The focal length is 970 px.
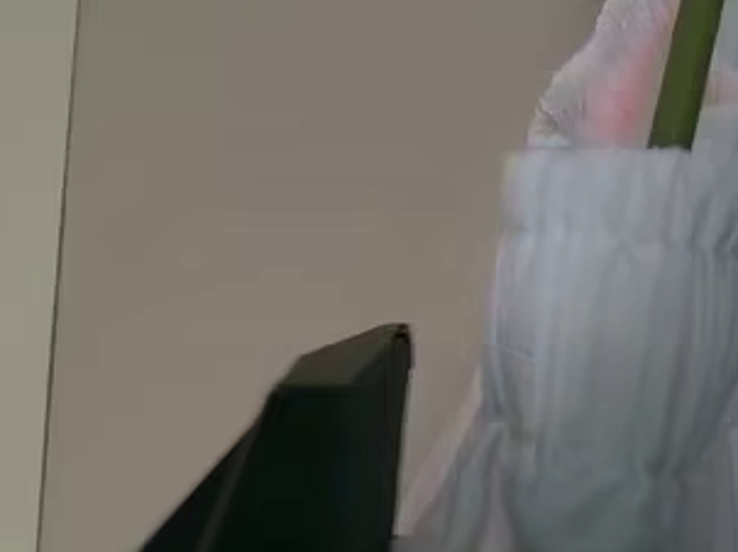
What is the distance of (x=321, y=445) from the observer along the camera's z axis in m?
0.08

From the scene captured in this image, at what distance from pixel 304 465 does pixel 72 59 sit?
0.30 m

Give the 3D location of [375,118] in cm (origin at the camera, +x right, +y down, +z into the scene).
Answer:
(0.2, -4.6, 28.5)

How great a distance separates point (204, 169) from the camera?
30.0cm

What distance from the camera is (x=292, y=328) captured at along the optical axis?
26.4 cm

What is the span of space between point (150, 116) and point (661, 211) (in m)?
0.25

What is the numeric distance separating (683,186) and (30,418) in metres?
0.24

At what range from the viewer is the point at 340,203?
276 millimetres

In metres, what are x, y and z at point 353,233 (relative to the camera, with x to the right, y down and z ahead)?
(-0.004, -0.012, 0.269)

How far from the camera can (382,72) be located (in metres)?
0.29

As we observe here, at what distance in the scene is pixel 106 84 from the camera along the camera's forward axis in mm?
334

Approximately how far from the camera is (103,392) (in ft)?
0.92

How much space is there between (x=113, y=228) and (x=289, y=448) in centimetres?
24.0

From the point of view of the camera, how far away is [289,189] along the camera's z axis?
285mm

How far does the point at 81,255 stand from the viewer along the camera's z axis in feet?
1.00

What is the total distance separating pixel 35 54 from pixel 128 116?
0.179 ft

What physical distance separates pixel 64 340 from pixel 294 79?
4.02 inches

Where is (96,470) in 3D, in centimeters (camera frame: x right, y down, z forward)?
(-7.2, 5.2, 27.0)
